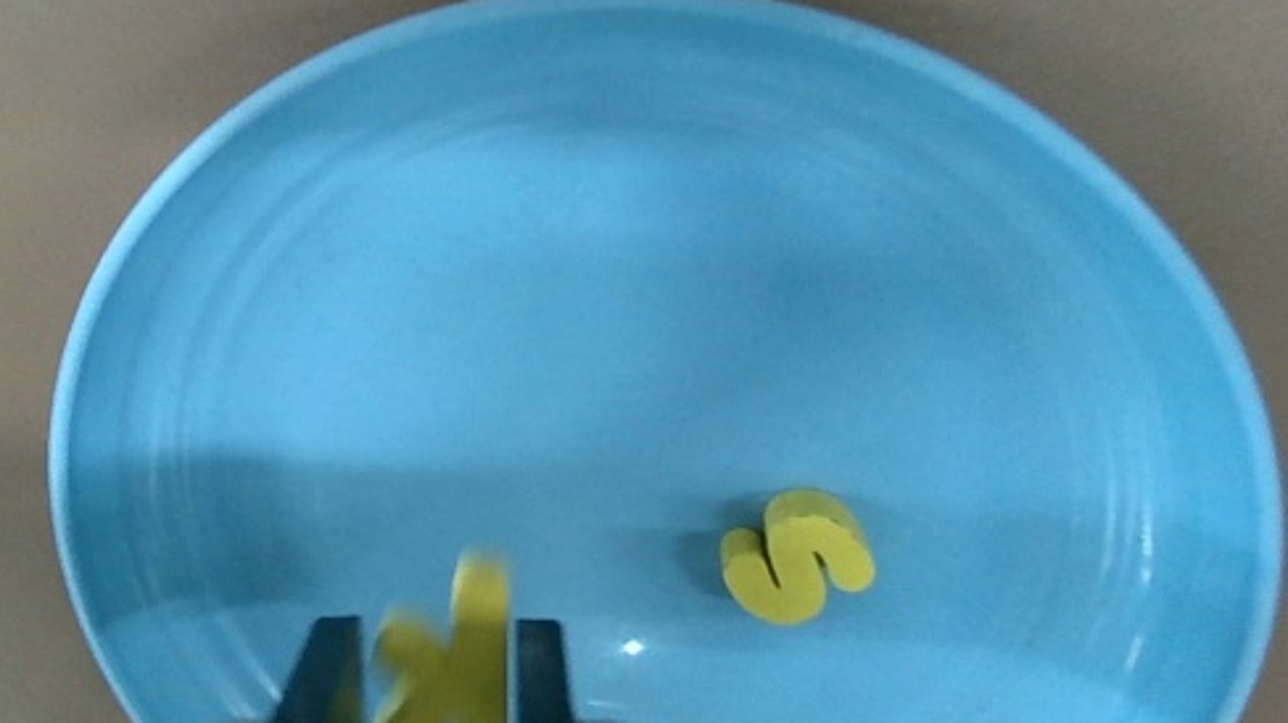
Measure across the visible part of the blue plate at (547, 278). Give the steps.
Real size ~ 18.2 cm
Edge pixels: (83, 306), (1277, 524)
Size in pixels = sqrt((1277 - 83)**2 + (524 - 306)**2) = 1214 px
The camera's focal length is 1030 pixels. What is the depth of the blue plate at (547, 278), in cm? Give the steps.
Distance from the camera = focal length * real size / size in pixels = 1030 * 18.2 / 1214 = 15.4 cm
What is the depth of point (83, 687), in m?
0.229
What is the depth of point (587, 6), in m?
0.135
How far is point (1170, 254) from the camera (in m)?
0.134
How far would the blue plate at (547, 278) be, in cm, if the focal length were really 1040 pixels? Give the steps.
Distance from the camera = focal length * real size / size in pixels = 1040 * 18.2 / 1214 = 15.6 cm
